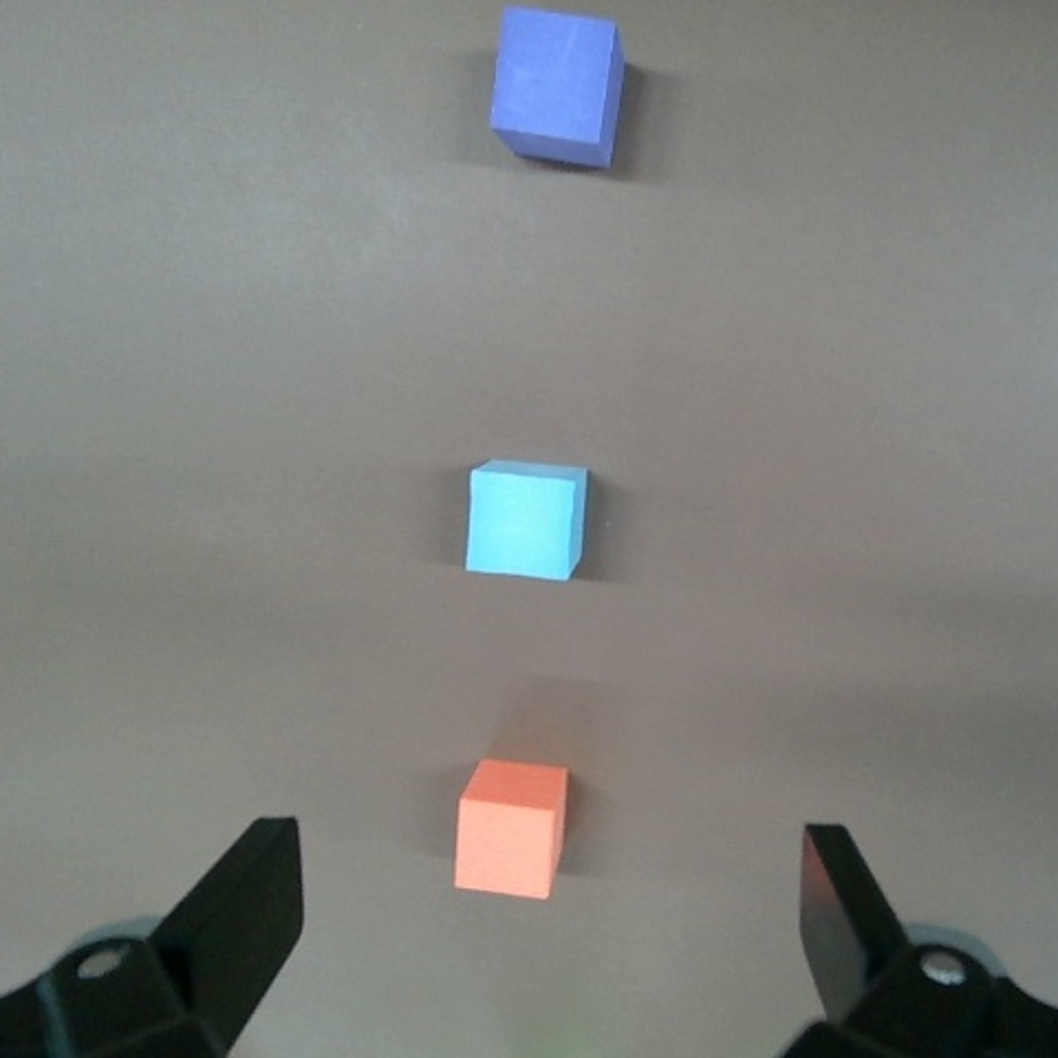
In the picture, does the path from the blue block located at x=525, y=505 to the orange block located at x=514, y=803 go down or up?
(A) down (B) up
(A) down
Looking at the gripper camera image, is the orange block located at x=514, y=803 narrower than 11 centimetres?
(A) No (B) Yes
(B) Yes
